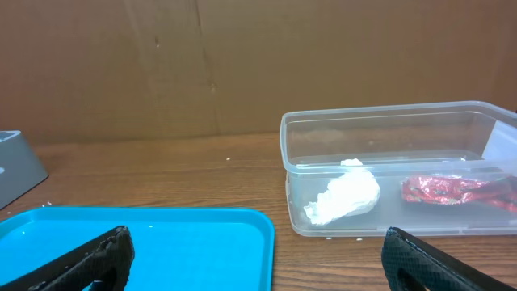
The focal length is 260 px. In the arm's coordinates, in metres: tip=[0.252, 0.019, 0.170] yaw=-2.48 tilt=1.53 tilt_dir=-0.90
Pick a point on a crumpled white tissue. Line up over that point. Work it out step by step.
Crumpled white tissue: pixel (343, 196)
Spot straight below the gripper: below the image
Offset right in the image: about 0.087 m
Offset up in the image: about 0.173 m
Image right, in the arm's axes = (cos(yaw), sin(yaw)) = (cos(-2.48), sin(-2.48)) = (-0.789, -0.614)
Image up, in the arm's axes = (-sin(yaw), cos(yaw)) = (0.614, -0.789)
Move = offset right * image right + offset up * image up = 0.087 * (-0.789, -0.614) + 0.173 * (0.614, -0.789) = (0.038, -0.190) m
Target = tip + move = (0.252, 0.019) + (0.038, -0.190) = (0.290, -0.171) m
Distance to move = sqrt(0.038^2 + (-0.190)^2) = 0.194 m
Lined up to begin with (within 0.02 m)? 0.194 >= 0.02, so no
